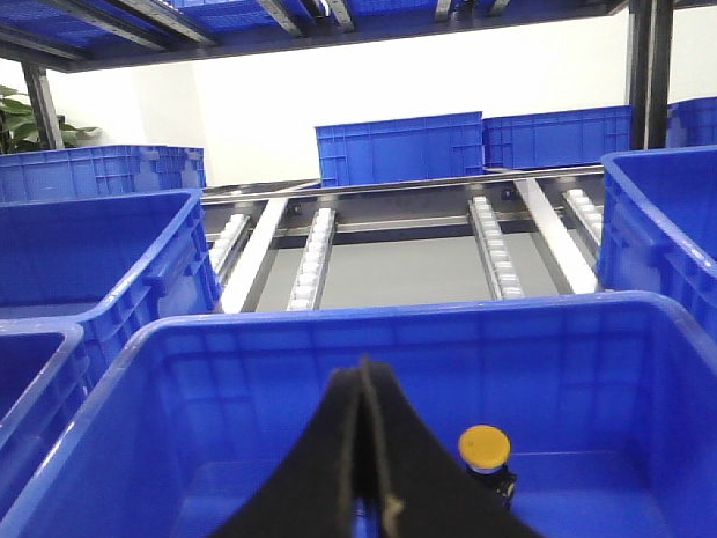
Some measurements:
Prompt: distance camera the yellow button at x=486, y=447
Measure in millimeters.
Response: approximately 440 millimeters

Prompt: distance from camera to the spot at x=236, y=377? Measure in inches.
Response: approximately 20 inches

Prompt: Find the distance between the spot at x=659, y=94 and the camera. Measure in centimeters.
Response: approximately 164 centimeters

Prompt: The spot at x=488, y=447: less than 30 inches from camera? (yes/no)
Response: yes

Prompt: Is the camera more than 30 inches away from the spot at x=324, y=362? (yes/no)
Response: no

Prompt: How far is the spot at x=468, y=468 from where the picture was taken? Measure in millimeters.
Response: approximately 450 millimeters

